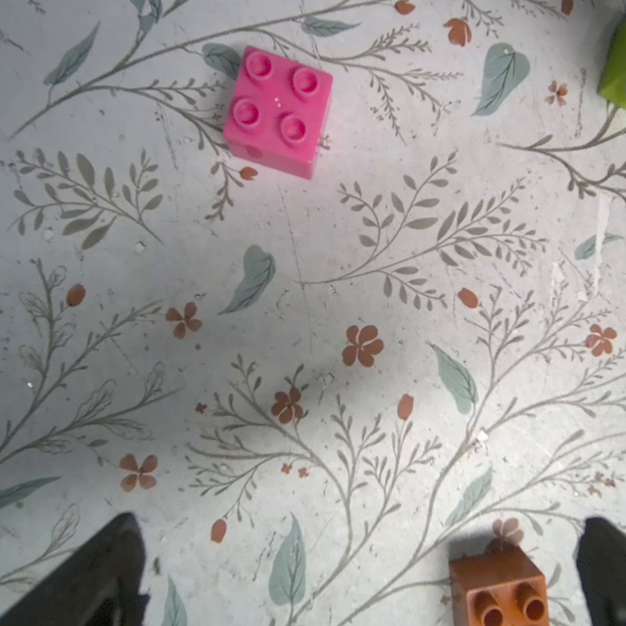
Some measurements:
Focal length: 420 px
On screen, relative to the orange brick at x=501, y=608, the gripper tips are higher.
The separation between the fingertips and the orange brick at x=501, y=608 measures 8.9 cm.
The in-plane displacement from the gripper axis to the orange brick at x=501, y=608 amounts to 4.6 cm to the right and 7.2 cm down.
